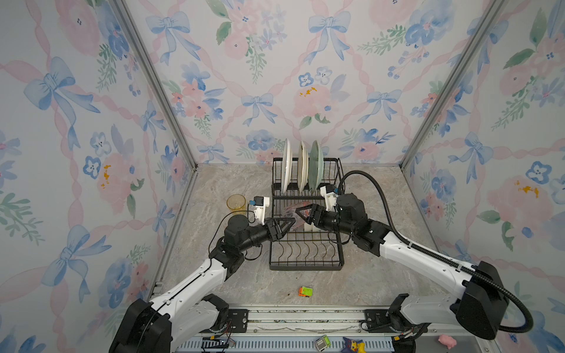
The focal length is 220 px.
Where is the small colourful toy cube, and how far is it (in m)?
(303, 291), 0.791 m
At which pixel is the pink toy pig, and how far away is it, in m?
(450, 342), 0.698 m
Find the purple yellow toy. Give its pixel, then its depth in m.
(360, 344), 0.691 m
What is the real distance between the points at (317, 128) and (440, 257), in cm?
77.5
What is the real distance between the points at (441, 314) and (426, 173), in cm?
74.6
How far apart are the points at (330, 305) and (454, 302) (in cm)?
40.7
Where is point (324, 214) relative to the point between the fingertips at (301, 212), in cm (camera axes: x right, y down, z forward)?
6.4, -0.4, -8.2
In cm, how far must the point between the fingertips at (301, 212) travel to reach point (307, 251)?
22.8
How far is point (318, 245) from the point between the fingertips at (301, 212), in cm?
23.9
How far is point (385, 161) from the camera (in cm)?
125.6
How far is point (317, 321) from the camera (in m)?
0.77
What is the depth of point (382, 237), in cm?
55.7
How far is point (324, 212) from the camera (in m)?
0.69
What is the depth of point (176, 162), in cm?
108.5
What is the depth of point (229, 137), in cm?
112.1
